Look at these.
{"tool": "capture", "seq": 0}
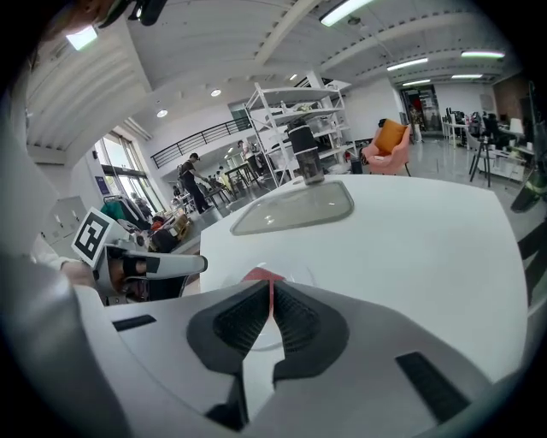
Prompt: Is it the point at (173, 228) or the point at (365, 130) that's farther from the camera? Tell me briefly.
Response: Looks like the point at (365, 130).

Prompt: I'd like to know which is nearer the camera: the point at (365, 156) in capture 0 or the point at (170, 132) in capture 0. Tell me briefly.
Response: The closer one is the point at (365, 156) in capture 0.

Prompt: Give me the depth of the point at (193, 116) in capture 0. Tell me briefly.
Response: Close to 4.07 metres.

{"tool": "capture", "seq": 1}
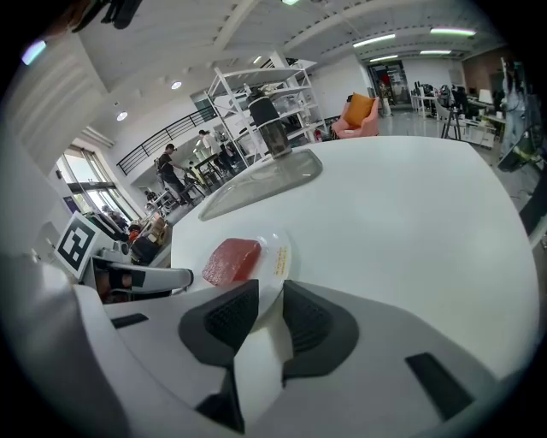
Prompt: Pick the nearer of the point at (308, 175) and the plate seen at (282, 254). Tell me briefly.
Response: The plate seen at (282, 254).

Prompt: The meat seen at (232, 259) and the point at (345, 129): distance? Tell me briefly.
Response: Best guess: 2.43 metres.

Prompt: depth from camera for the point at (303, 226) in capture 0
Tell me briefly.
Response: It's roughly 0.29 metres from the lens.

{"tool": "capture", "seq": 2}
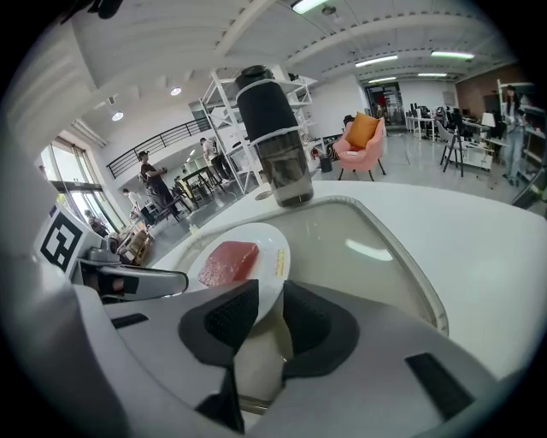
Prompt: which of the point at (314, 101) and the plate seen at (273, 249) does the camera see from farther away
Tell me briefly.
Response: the point at (314, 101)

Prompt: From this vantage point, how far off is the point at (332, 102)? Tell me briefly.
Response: Maybe 3.69 metres.

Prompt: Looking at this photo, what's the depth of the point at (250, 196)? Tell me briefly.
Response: Looks like 0.42 metres.

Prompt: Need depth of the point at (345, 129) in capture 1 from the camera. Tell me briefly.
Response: 1.67 metres, roughly.

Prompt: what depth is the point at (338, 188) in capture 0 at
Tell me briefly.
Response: Somewhere near 0.39 metres.

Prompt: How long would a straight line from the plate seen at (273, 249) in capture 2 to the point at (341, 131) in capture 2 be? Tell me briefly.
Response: The distance is about 6.01 metres.

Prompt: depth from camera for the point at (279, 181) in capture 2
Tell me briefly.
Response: 0.23 metres or so.

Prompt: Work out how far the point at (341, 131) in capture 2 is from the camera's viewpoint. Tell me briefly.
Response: 4.24 metres.

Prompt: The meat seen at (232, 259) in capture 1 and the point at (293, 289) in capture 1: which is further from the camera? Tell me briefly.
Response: The meat seen at (232, 259) in capture 1 is further.

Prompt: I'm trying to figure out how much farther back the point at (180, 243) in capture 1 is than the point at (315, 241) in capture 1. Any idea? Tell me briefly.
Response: by 0.17 metres

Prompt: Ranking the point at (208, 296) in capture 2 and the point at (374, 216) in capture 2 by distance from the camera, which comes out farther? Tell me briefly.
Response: The point at (374, 216) in capture 2 is the farther one.

